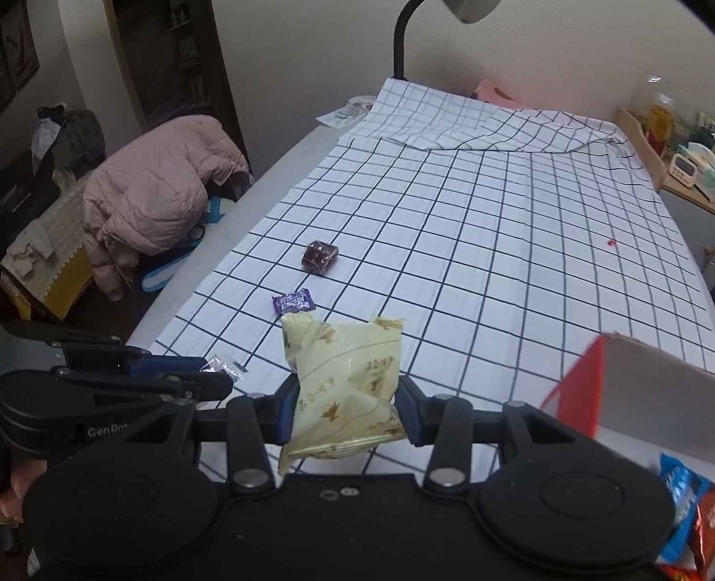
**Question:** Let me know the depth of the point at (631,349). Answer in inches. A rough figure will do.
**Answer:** 6

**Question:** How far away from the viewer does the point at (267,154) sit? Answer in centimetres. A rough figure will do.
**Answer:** 117

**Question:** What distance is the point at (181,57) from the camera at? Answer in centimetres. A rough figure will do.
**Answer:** 223

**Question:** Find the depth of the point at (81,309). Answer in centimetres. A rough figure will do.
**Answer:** 132

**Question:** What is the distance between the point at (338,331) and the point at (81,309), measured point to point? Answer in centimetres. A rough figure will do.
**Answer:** 184

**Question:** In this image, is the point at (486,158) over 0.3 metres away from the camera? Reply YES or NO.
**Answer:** YES

